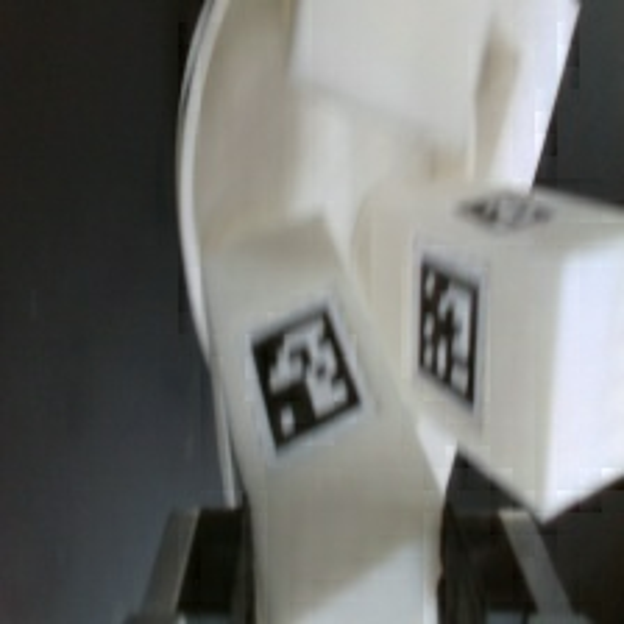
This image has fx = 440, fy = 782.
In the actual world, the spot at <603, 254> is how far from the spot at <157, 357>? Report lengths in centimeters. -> 13.8 centimeters.
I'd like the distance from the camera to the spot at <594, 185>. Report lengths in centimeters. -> 22.1 centimeters.
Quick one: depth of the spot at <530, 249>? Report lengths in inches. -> 4.1 inches.
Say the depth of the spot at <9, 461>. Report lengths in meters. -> 0.149 meters.
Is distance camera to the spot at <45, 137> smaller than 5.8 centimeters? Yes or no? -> No.
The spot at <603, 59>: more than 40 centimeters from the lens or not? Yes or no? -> No.
